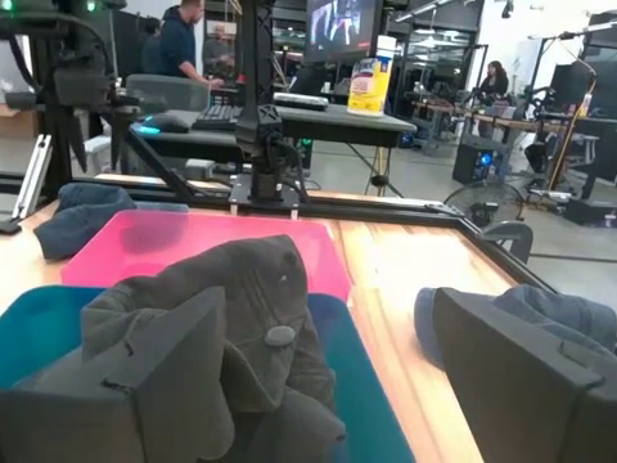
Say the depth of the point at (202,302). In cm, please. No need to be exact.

9 cm

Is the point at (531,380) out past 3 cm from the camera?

Yes

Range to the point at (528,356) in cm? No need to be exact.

7 cm

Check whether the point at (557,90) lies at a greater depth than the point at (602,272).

Yes

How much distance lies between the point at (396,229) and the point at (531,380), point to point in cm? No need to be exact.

72 cm

